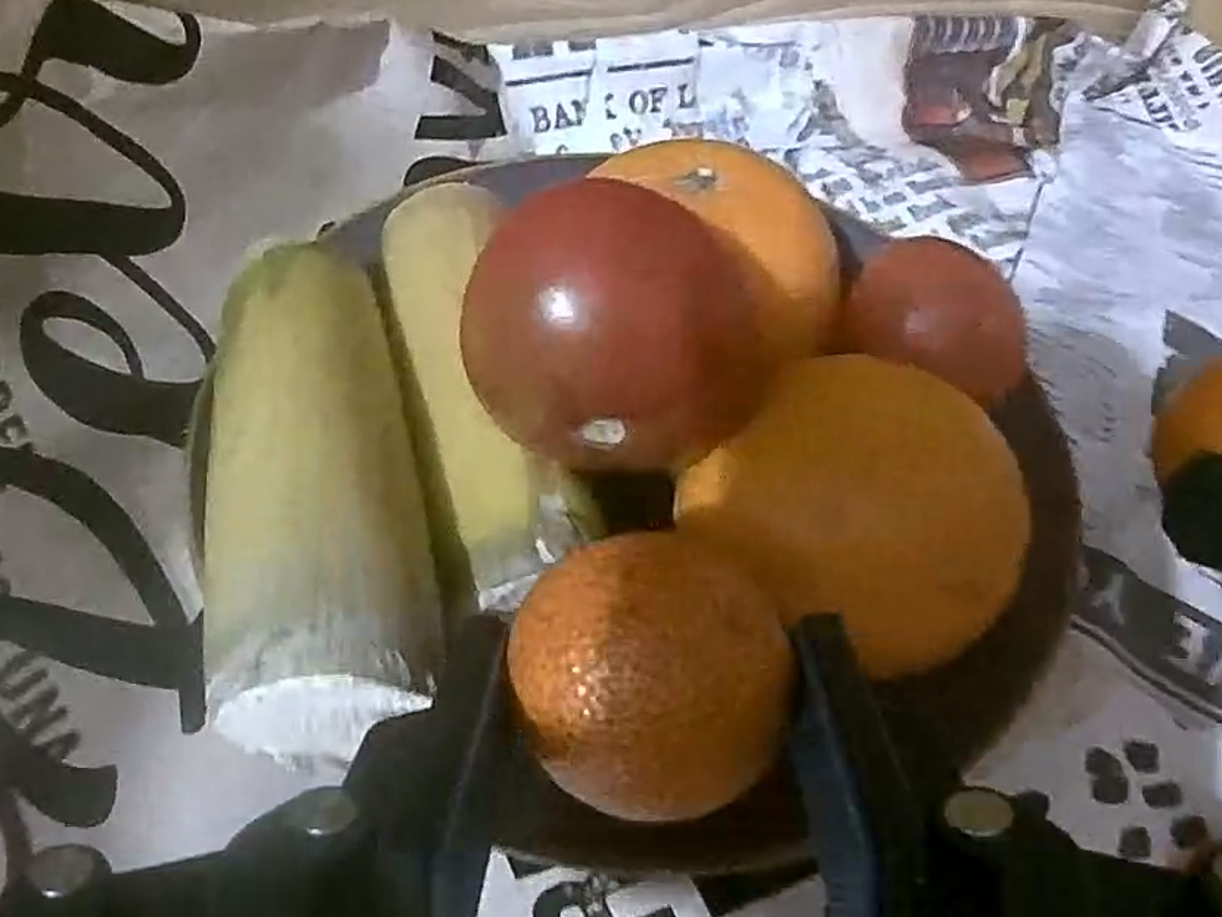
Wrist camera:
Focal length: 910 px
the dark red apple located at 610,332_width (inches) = 2
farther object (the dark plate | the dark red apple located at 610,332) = dark plate
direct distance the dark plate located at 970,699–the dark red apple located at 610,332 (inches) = 4
